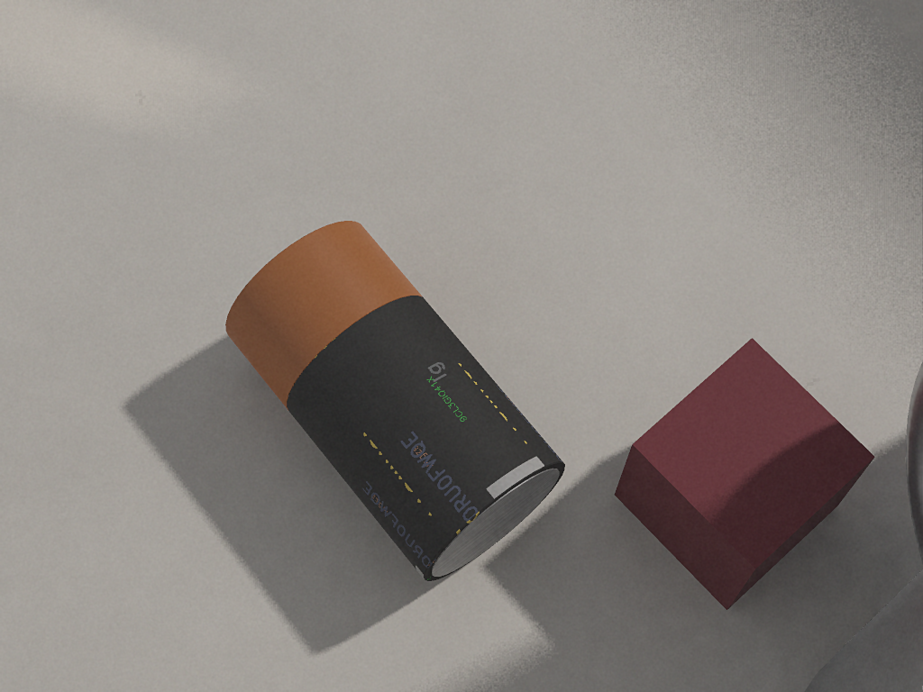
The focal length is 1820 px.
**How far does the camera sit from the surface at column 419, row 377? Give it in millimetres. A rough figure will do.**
Around 322 millimetres.

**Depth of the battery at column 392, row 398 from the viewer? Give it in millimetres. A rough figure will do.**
320 millimetres, roughly.

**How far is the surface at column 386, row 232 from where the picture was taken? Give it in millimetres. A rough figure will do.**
Roughly 368 millimetres.

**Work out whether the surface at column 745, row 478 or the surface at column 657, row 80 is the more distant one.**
My answer is the surface at column 657, row 80.

